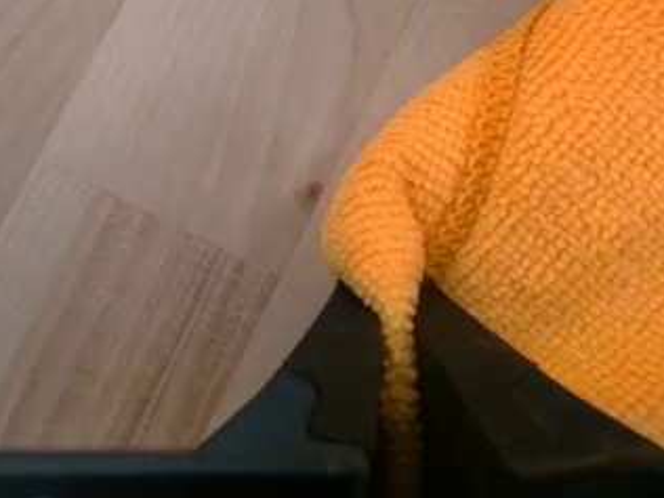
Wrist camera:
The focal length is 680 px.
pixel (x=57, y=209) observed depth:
5 inches.
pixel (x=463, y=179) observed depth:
4 inches.
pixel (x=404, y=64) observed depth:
5 inches.
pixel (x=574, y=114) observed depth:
4 inches.
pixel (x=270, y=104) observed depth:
5 inches.
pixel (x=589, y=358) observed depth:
4 inches.
